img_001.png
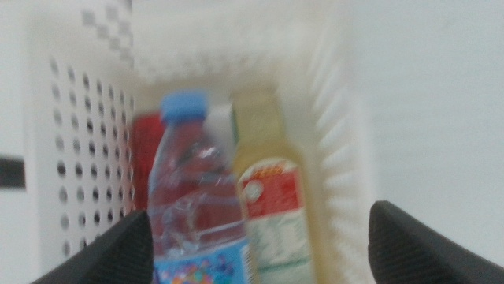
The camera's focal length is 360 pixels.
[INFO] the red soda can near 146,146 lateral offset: left by 8.8 cm
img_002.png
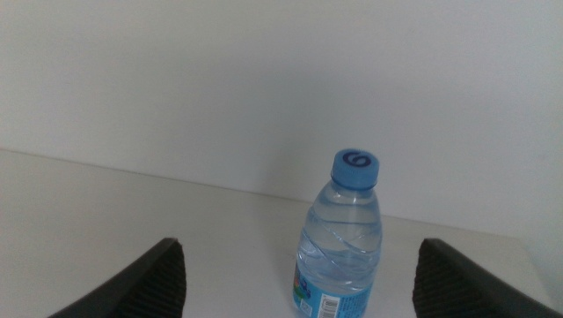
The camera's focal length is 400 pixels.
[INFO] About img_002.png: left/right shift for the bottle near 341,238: right by 3.9 cm
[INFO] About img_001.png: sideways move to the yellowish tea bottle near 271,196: right by 1.0 cm
